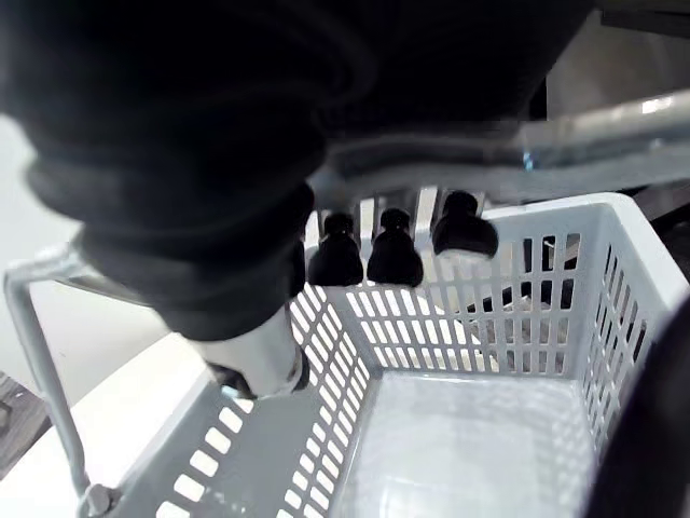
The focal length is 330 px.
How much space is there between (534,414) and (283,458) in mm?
241

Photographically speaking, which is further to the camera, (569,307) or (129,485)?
(569,307)

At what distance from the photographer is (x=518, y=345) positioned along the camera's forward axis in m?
0.32

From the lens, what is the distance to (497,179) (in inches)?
3.36

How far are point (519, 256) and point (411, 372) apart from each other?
0.619 feet

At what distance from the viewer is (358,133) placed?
8.2cm

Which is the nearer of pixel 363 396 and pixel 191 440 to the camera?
pixel 191 440

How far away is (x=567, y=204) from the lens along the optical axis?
23.8cm

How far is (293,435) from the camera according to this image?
278 millimetres

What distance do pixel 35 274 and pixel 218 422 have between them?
135 mm

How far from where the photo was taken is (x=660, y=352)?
17.4cm

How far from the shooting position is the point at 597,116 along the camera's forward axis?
0.08 metres

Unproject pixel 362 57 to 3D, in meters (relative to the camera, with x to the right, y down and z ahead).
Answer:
(0.005, -0.039, 0.060)

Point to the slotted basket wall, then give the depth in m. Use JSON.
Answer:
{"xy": [508, 314], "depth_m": 0.304}

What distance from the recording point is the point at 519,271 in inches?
10.91

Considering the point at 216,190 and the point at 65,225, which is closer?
the point at 216,190

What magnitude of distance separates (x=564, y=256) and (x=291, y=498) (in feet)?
0.96

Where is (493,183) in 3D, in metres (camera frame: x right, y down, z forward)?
(0.042, -0.023, 0.087)
